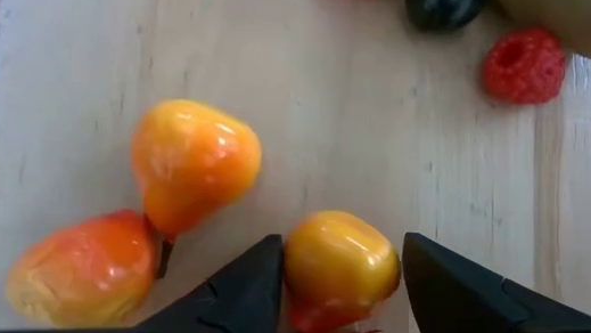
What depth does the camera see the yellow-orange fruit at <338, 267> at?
Around 3.6 inches.

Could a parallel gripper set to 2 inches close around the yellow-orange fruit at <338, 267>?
Yes.

